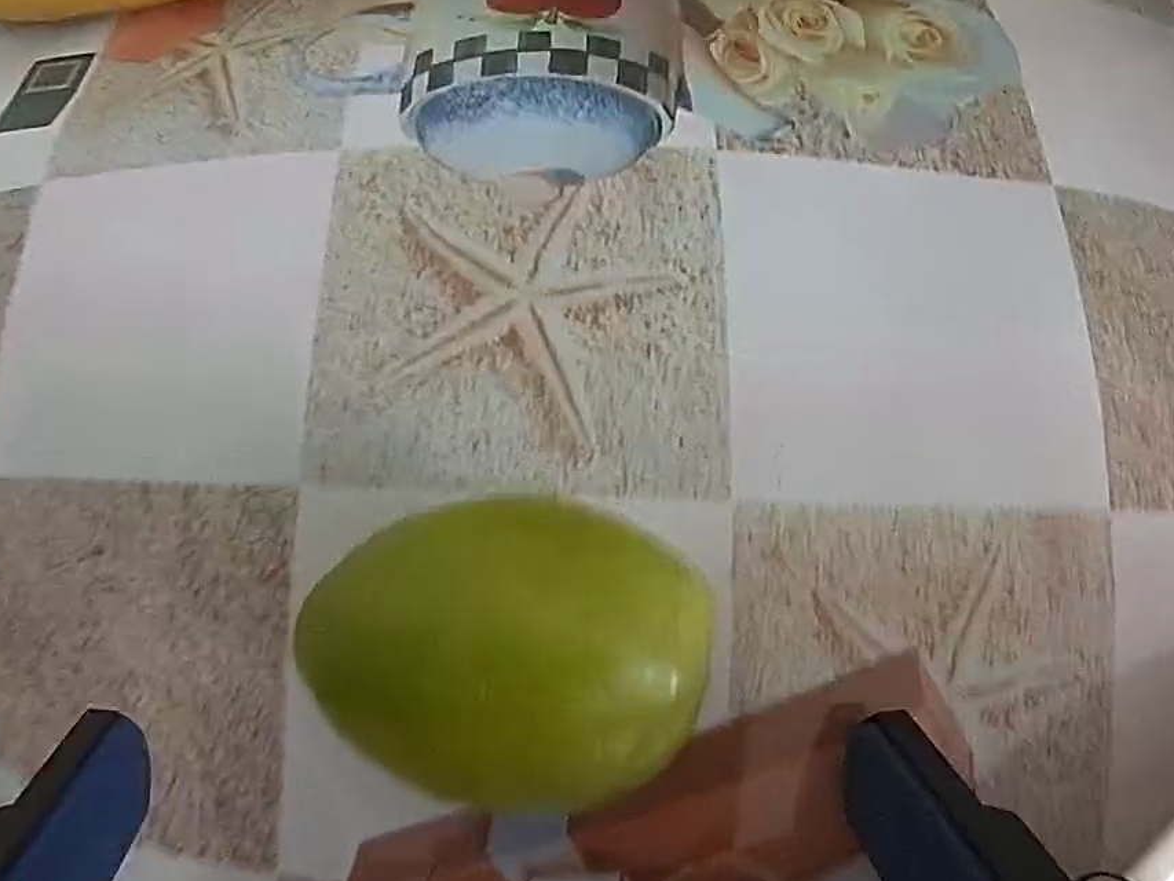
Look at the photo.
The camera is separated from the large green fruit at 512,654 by 87 millimetres.
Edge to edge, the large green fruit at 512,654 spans 48 millimetres.
